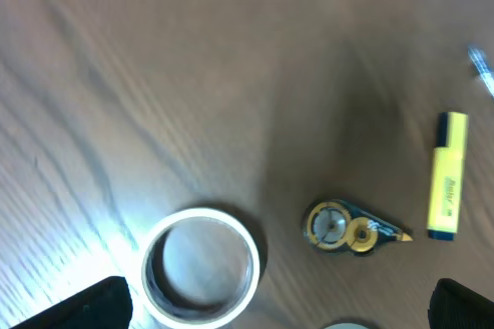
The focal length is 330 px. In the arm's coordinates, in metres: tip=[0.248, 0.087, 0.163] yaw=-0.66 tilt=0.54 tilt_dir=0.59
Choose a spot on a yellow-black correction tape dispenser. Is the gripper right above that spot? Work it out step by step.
Yellow-black correction tape dispenser: at (343, 229)
Spot straight below the gripper: (237, 234)
Error right in the picture ≈ 0.089 m
Error up in the picture ≈ 0.002 m
Picture right, in the arm's axes = (cos(yaw), sin(yaw)) = (cos(-0.66), sin(-0.66)) = (0.790, -0.613)
Picture up, in the arm's axes = (-sin(yaw), cos(yaw)) = (0.613, 0.790)
Move = error right × picture right + error up × picture up = 0.089 × (0.790, -0.613) + 0.002 × (0.613, 0.790) = (0.072, -0.053) m
Target = tip + move = (0.248, 0.087) + (0.072, -0.053) = (0.320, 0.034) m
Length of the move = √(0.072² + (-0.053)²) = 0.089 m
Lined up (within 0.02 m)? 0.089 ≥ 0.02, so no
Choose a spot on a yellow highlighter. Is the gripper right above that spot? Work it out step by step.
Yellow highlighter: at (452, 121)
Spot straight below the gripper: (237, 234)
Error right in the picture ≈ 0.191 m
Error up in the picture ≈ 0.099 m
Picture right, in the arm's axes = (cos(yaw), sin(yaw)) = (cos(-0.66), sin(-0.66)) = (0.790, -0.613)
Picture up, in the arm's axes = (-sin(yaw), cos(yaw)) = (0.613, 0.790)
Move = error right × picture right + error up × picture up = 0.191 × (0.790, -0.613) + 0.099 × (0.613, 0.790) = (0.212, -0.039) m
Target = tip + move = (0.248, 0.087) + (0.212, -0.039) = (0.460, 0.048) m
Length of the move = √(0.212² + (-0.039)²) = 0.216 m
Lined up (within 0.02 m)? 0.216 ≥ 0.02, so no
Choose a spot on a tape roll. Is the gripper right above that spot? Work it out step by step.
Tape roll: at (189, 319)
Spot straight below the gripper: (237, 234)
Error right in the picture ≈ -0.035 m
Error up in the picture ≈ -0.066 m
Picture right, in the arm's axes = (cos(yaw), sin(yaw)) = (cos(-0.66), sin(-0.66)) = (0.790, -0.613)
Picture up, in the arm's axes = (-sin(yaw), cos(yaw)) = (0.613, 0.790)
Move = error right × picture right + error up × picture up = -0.035 × (0.790, -0.613) + (-0.066) × (0.613, 0.790) = (-0.068, -0.031) m
Target = tip + move = (0.248, 0.087) + (-0.068, -0.031) = (0.180, 0.056) m
Length of the move = √((-0.068)² + (-0.031)²) = 0.075 m
Lined up (within 0.02 m)? 0.075 ≥ 0.02, so no
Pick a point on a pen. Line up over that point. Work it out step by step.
Pen: at (477, 55)
Spot straight below the gripper: (237, 234)
Error right in the picture ≈ 0.231 m
Error up in the picture ≈ 0.169 m
Picture right, in the arm's axes = (cos(yaw), sin(yaw)) = (cos(-0.66), sin(-0.66)) = (0.790, -0.613)
Picture up, in the arm's axes = (-sin(yaw), cos(yaw)) = (0.613, 0.790)
Move = error right × picture right + error up × picture up = 0.231 × (0.790, -0.613) + 0.169 × (0.613, 0.790) = (0.286, -0.008) m
Target = tip + move = (0.248, 0.087) + (0.286, -0.008) = (0.534, 0.079) m
Length of the move = √(0.286² + (-0.008)²) = 0.286 m
Already lined up (within 0.02 m)? 0.286 ≥ 0.02, so no
